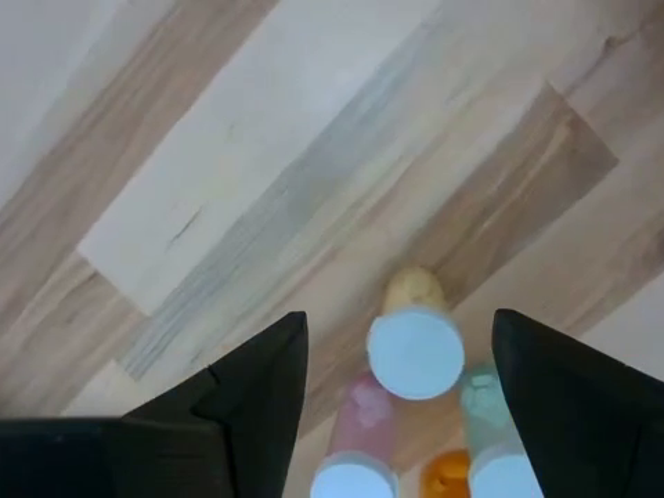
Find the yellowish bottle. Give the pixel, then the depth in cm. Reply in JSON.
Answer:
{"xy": [415, 343], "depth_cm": 12.2}

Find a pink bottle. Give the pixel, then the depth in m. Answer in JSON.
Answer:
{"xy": [357, 446], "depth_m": 0.143}

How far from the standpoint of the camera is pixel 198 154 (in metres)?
0.184

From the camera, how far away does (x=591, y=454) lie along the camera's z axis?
0.065 metres

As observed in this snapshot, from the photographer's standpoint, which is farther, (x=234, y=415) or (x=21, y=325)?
(x=21, y=325)

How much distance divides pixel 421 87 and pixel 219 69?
0.078m

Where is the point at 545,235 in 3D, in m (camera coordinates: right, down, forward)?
(0.083, -0.005, 0.168)

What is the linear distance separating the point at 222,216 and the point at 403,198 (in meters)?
0.074

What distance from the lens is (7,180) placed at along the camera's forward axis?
0.656 feet

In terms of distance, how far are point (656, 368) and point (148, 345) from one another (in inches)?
8.54

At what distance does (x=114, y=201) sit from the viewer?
0.194 metres

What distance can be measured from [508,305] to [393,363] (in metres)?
0.076

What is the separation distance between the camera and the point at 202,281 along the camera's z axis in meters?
0.195

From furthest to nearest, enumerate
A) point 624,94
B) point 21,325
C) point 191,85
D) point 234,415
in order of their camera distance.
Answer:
point 21,325, point 191,85, point 624,94, point 234,415

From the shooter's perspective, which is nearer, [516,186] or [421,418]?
[516,186]

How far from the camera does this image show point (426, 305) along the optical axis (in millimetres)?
132

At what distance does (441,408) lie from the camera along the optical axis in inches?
7.48

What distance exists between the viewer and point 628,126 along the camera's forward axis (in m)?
0.155

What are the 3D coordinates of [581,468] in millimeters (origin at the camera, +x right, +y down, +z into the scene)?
(40, 35, 68)
